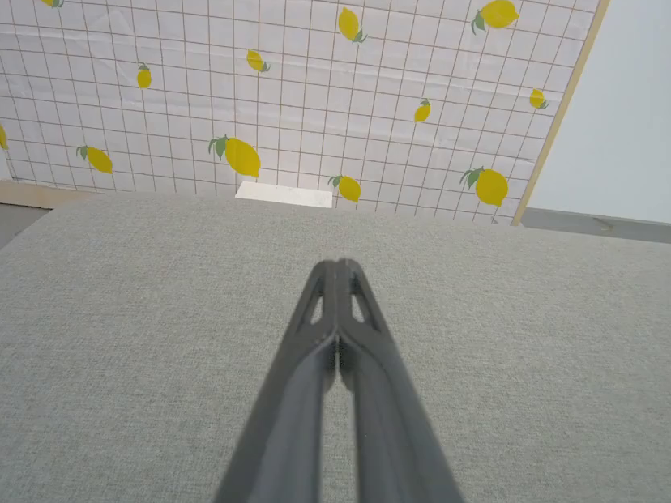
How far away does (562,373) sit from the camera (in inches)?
10.60

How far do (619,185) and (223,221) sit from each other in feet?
3.978

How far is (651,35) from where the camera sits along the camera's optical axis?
3.063 ft

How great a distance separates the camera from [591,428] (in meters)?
0.237

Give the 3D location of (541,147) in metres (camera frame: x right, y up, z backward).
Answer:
(0.464, 0.237, -0.905)

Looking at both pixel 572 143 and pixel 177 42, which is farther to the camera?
pixel 572 143

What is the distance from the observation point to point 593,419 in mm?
243

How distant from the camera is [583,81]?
3.236 ft

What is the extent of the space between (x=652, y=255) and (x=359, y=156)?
2.006ft

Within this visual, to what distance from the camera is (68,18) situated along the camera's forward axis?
2.459ft

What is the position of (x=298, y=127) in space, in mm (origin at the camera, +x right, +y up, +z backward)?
(-83, 279, -883)

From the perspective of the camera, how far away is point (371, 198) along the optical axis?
979mm

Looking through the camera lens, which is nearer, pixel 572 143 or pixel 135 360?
pixel 135 360

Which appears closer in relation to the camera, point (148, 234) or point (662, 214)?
point (148, 234)

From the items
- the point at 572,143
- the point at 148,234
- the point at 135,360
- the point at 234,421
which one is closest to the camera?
the point at 234,421

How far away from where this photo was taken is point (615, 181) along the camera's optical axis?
115.1cm

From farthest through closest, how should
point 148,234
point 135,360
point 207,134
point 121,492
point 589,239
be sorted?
point 207,134 → point 589,239 → point 148,234 → point 135,360 → point 121,492

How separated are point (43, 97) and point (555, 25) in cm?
108.8

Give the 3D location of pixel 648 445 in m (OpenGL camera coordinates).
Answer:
(0.182, -0.113, -0.232)

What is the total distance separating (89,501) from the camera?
0.586 feet

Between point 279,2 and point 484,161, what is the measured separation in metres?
0.555

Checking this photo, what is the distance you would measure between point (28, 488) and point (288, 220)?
0.289 metres

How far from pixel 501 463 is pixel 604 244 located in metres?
0.326
